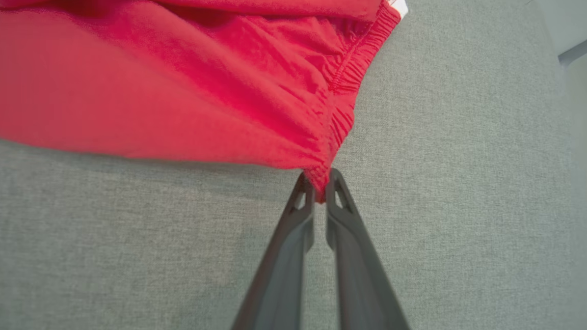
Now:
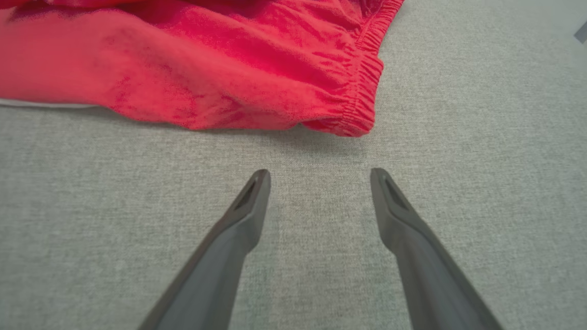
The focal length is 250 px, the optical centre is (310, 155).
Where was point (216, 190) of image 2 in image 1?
[197, 281]
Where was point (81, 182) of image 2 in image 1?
[66, 265]
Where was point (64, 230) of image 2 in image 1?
[58, 310]
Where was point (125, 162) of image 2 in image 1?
[108, 247]
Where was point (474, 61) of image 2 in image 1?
[460, 144]
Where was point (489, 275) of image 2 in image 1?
out of view
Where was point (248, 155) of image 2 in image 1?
[228, 247]
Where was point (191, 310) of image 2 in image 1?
on the gripper
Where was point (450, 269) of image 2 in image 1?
on the gripper
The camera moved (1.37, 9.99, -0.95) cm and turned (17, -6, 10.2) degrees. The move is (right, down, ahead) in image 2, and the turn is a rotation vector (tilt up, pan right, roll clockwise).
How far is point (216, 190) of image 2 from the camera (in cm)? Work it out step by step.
Match in image 1: (197, 281)
Lens distortion: small
Corrected for the turn = (197, 281) rotated by (-17, 6, -10.2) degrees = (240, 407)
Disparity in y = 407 - 190 = 217 px
Pixels from centre = 407 - 155 = 252 px
Depth = (focal length × move down - pixels from centre × move ahead) / disparity = (250 × 9.99 - 252 × (-0.95)) / 217 = (2497.5 - (-239.4)) / 217 = 2736.9 / 217 = 12.6 cm
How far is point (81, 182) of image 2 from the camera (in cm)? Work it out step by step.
Match in image 1: (66, 265)
Lens distortion: too large to triangulate
Depth by eye ≈ 12.0 cm
